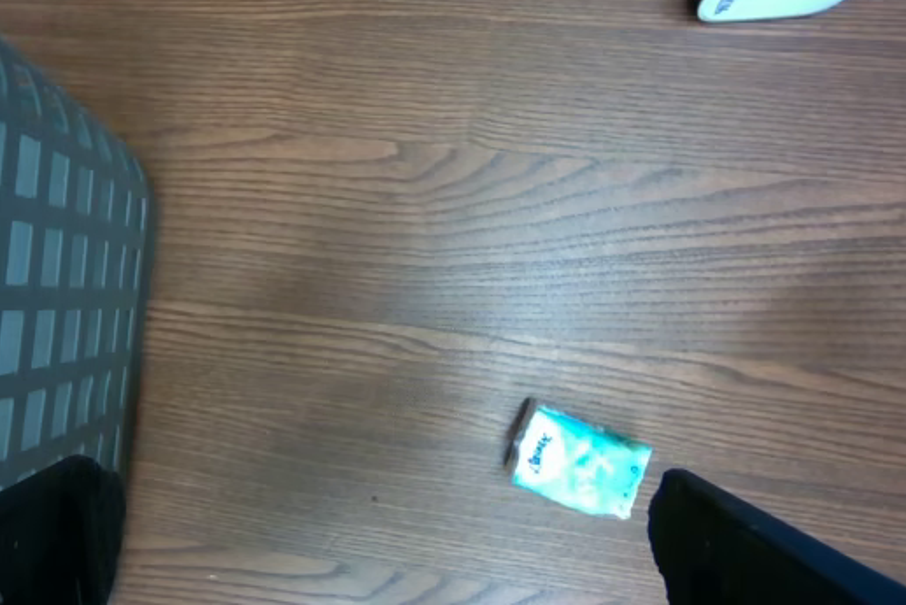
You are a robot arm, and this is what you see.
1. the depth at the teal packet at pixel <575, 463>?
~343 mm.
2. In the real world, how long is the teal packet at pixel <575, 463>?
~76 mm.
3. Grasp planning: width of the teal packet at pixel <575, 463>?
~49 mm.
